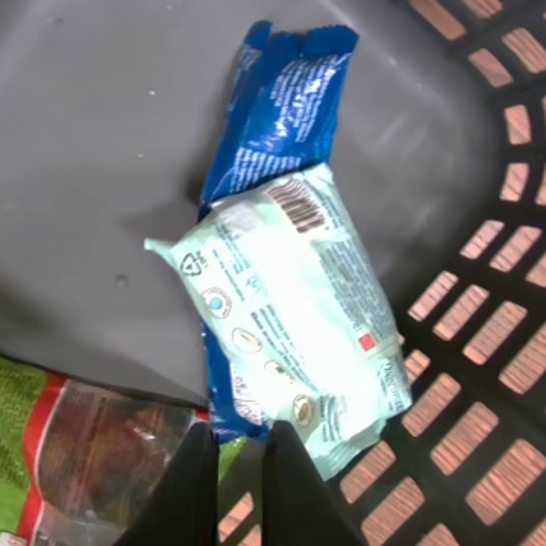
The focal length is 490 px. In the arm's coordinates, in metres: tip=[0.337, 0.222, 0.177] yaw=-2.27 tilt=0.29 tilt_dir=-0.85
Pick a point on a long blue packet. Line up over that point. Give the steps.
Long blue packet: pixel (290, 73)
Where the gripper would land: (221, 334)
Error right in the picture ≈ 0.025 m
Error up in the picture ≈ 0.092 m
Picture right, in the arm's axes = (cos(yaw), sin(yaw)) = (cos(-2.27), sin(-2.27)) = (-0.644, -0.765)
Picture up, in the arm's axes = (-sin(yaw), cos(yaw)) = (0.765, -0.644)
Move = error right × picture right + error up × picture up = 0.025 × (-0.644, -0.765) + 0.092 × (0.765, -0.644) = (0.054, -0.078) m
Target = tip + move = (0.337, 0.222) + (0.054, -0.078) = (0.391, 0.144) m
Distance to move = √(0.054² + (-0.078)²) = 0.095 m
Lined up before the move (within 0.02 m)? 0.095 ≥ 0.02, so no
